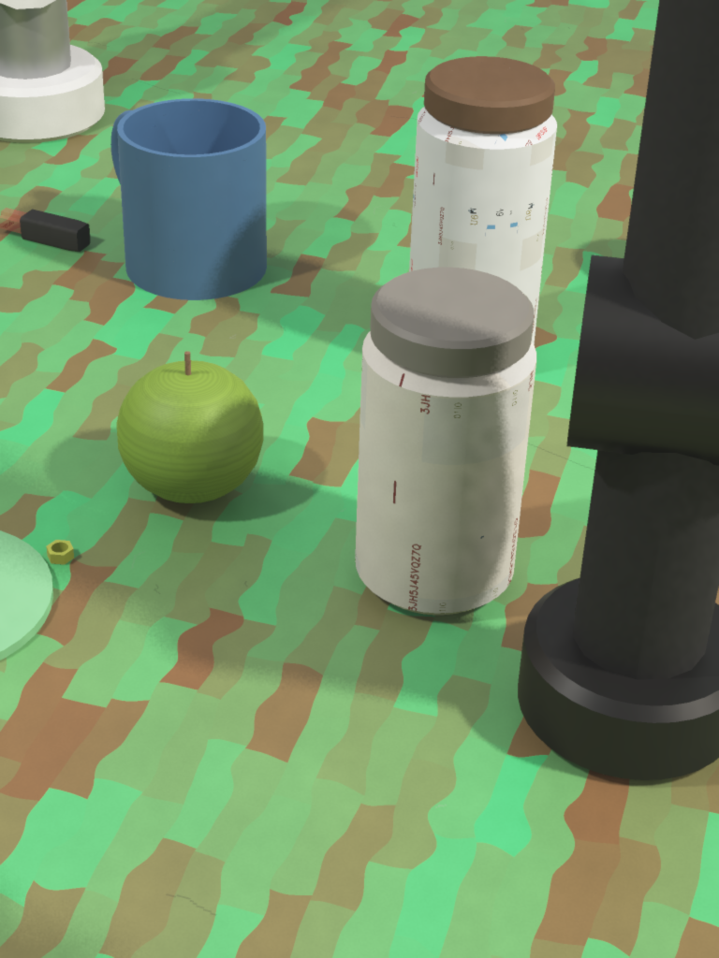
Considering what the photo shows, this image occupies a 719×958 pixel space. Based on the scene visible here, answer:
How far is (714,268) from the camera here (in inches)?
18.11

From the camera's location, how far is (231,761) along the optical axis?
0.557m

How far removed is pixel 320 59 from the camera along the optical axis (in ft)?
3.653

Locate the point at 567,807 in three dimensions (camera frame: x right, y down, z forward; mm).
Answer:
(71, 112, 544)

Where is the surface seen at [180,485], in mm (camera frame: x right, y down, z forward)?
(-73, 2, 654)

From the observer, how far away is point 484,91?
0.698 meters

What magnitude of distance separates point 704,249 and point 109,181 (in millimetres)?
553

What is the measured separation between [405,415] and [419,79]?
57.6 cm

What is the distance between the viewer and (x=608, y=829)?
0.537 m

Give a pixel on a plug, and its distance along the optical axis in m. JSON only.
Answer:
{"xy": [47, 228], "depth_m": 0.864}

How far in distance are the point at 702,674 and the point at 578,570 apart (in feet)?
0.362

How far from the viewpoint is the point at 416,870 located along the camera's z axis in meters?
0.520

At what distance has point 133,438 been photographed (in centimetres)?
65.2

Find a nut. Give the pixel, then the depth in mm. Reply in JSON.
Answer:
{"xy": [62, 548], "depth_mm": 650}

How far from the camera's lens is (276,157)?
976 millimetres

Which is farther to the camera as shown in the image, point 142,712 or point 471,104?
point 471,104

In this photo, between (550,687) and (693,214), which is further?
(550,687)

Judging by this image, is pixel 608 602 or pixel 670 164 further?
pixel 608 602

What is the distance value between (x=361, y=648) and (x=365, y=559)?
37mm
